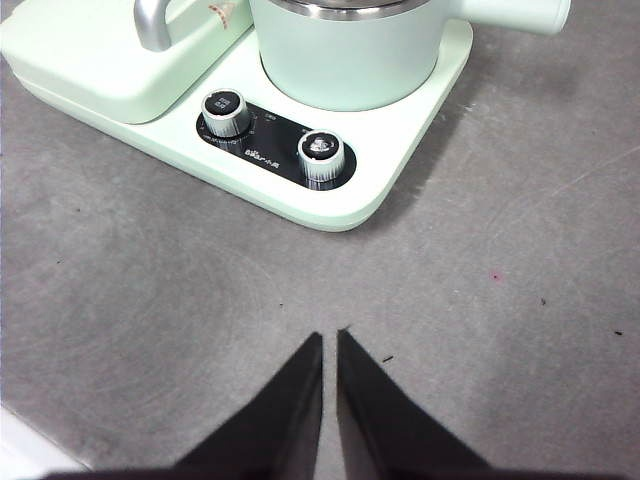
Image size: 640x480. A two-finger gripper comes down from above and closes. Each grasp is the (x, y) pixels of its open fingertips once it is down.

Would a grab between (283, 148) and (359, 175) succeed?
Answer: Yes

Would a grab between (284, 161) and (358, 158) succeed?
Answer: Yes

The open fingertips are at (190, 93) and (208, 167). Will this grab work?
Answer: No

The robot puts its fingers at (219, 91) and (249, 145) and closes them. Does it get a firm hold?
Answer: Yes

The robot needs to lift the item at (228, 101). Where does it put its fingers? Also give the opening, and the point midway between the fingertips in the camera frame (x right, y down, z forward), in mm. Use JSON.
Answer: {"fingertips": [[195, 96], [267, 140]], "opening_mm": 77, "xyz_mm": [-76, -94, 352]}

